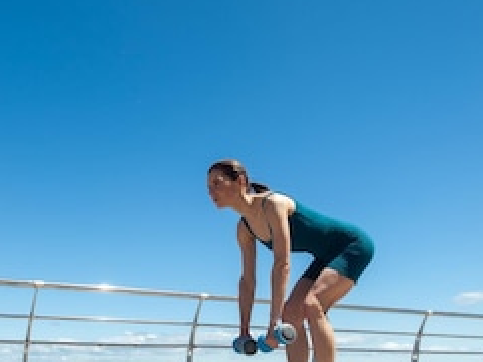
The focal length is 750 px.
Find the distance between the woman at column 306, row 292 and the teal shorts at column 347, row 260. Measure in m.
The distance separating the woman at column 306, row 292 and the teal shorts at column 347, row 260 is roughly 0.25 m.
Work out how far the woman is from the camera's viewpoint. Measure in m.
In camera coordinates, the woman has a depth of 3.58 m.
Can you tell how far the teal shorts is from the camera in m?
From the lens, the teal shorts is about 3.61 m away.
